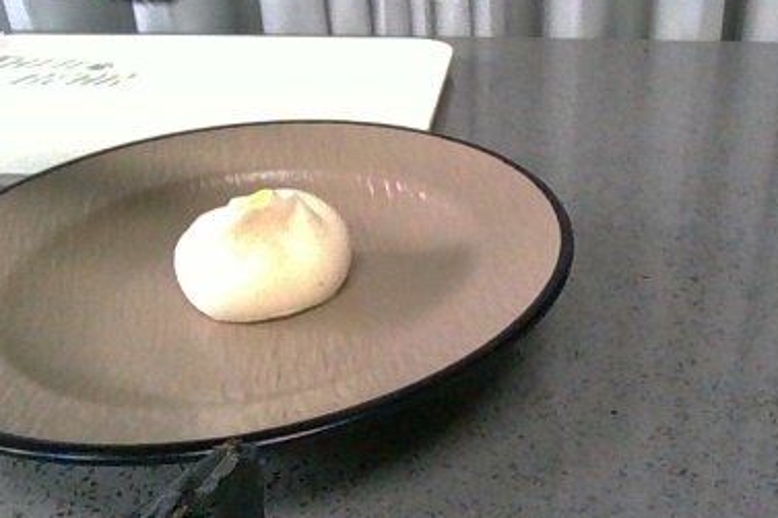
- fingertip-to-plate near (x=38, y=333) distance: 22.8 cm
